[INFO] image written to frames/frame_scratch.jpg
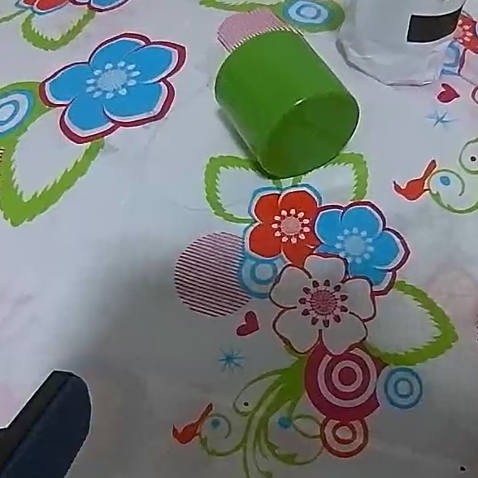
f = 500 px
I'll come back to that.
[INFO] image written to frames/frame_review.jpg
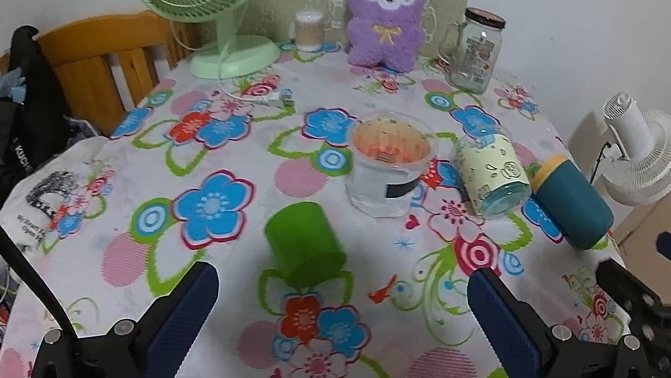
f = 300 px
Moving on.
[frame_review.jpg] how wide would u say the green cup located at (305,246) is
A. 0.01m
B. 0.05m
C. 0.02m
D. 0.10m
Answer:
B
